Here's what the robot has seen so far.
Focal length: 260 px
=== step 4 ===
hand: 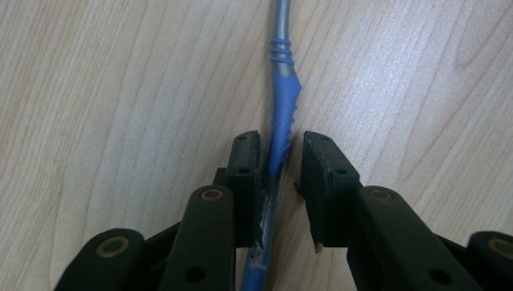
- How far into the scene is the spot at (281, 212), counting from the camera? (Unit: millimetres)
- About 112 mm from the camera.
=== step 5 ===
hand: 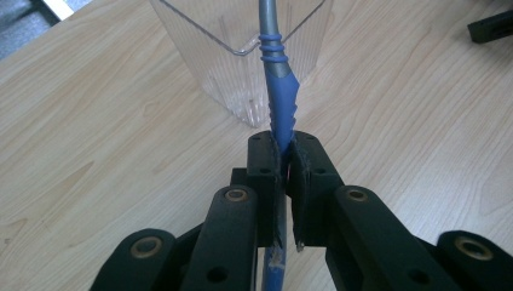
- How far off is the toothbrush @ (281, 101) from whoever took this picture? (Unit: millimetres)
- Maybe 88 mm.
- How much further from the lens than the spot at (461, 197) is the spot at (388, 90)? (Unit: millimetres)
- Approximately 43 mm.
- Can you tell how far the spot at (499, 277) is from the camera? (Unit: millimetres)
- I'd estimate 50 mm.
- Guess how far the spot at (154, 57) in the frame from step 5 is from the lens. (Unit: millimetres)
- 291 mm.
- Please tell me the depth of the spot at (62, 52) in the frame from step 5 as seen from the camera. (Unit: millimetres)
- It's about 305 mm away.
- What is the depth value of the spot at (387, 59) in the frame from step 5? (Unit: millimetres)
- That's 268 mm.
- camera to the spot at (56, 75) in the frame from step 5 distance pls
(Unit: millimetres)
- Maybe 292 mm.
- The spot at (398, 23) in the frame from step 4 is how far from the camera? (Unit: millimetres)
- The camera is 104 mm from the spot at (398, 23) in the frame from step 4.
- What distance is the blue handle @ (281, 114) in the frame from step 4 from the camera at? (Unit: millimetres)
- The camera is 88 mm from the blue handle @ (281, 114) in the frame from step 4.
